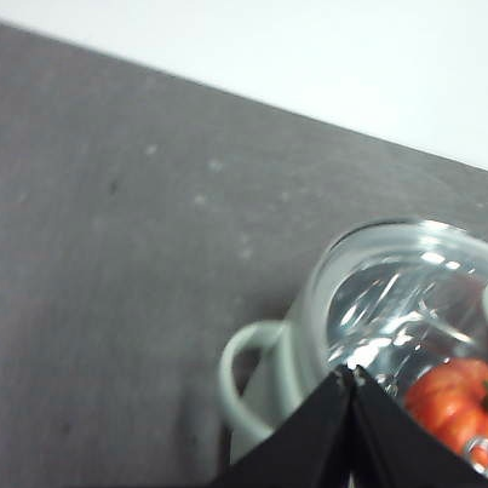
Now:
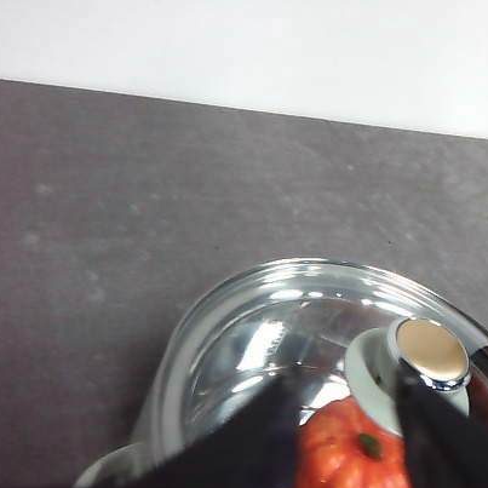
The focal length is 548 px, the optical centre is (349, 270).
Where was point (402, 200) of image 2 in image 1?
out of view
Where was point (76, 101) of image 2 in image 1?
[250, 108]
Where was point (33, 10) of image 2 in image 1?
[233, 25]
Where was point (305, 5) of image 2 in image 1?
[463, 51]
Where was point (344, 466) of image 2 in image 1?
[461, 414]
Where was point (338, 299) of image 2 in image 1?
[467, 277]
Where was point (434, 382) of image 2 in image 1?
out of view
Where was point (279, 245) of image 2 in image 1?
hidden
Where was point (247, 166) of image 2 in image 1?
[385, 184]
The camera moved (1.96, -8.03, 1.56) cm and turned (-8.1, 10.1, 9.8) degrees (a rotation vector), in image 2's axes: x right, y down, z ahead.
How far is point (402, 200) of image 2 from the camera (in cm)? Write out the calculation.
Match in image 1: out of view, so can't triangulate
Depth by eye ≈ 76.3 cm
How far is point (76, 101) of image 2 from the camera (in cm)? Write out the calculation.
Match in image 1: (250, 108)
Lens distortion: small
Without the rotation = (250, 108) rotated by (8.1, -10.1, -9.8) degrees = (101, 38)
Disparity in y = 38 - 101 = -63 px
Pixels from centre = 38 - 270 = -232 px
Depth = (focal length · move down - pixels from centre · move ahead) / disparity = (548 · (-8.03) - (-232) · 1.56) / (-63) = (-4400.44 - (-361.92)) / (-63) = -4038.52 / (-63) = 64.1 cm
